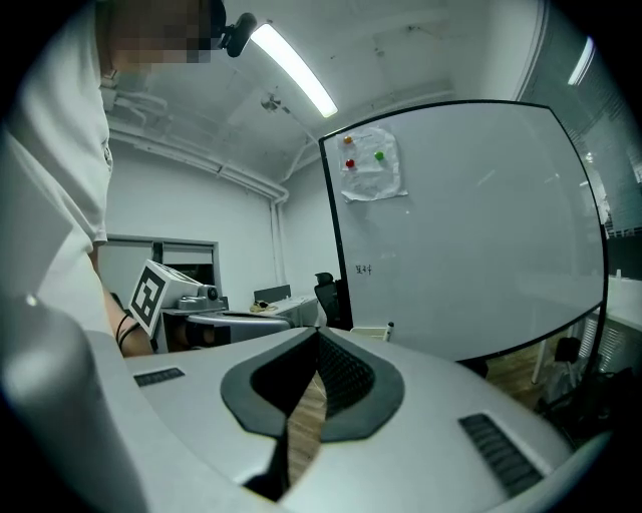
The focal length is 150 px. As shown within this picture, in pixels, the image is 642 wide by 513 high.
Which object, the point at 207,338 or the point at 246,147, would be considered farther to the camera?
the point at 246,147

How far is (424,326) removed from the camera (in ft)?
1.229

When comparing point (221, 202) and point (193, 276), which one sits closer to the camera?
point (193, 276)

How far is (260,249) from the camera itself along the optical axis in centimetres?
267.3

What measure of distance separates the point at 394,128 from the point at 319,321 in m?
2.916

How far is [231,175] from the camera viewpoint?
2.017 m

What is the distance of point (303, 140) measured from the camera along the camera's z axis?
249.7 centimetres

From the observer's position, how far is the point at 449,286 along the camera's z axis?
350 mm

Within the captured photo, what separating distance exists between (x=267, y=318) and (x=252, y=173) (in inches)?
106.74

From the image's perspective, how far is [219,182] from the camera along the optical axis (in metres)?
2.121

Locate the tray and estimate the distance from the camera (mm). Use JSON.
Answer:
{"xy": [369, 331], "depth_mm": 444}

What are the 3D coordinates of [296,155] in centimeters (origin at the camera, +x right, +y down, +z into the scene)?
(-46.2, -191.9, 262.6)

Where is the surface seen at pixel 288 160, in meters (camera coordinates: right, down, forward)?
(-0.680, -2.004, 2.907)

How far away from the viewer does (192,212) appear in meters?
1.742

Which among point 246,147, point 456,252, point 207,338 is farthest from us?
point 246,147

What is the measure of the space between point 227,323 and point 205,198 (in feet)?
8.601

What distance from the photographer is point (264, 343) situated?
0.249 ft

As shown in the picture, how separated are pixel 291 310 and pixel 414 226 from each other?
2035 millimetres
